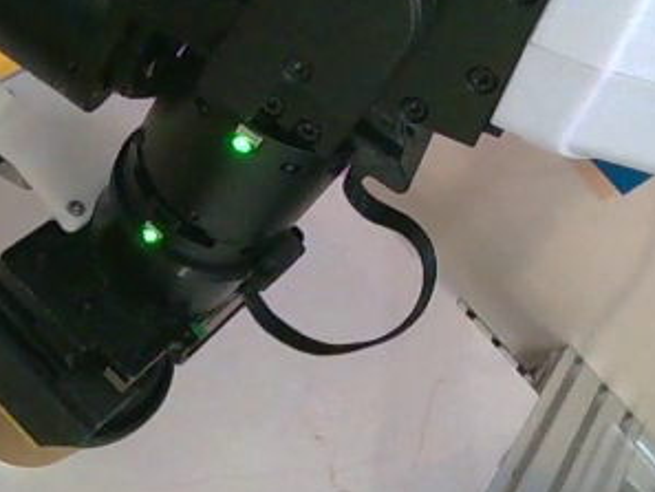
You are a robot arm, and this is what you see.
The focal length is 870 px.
the spot at pixel (241, 382) z distance from camera (millimeters): 530
farther from viewpoint the spot at pixel (358, 71) vs the spot at pixel (151, 36): spot at pixel (151, 36)
distance camera to the spot at pixel (437, 31) (millimeters): 178
sensor-to-spot at pixel (499, 51) distance (millimeters): 177
the spot at pixel (358, 71) to the spot at pixel (581, 303) dist (millimeters): 562
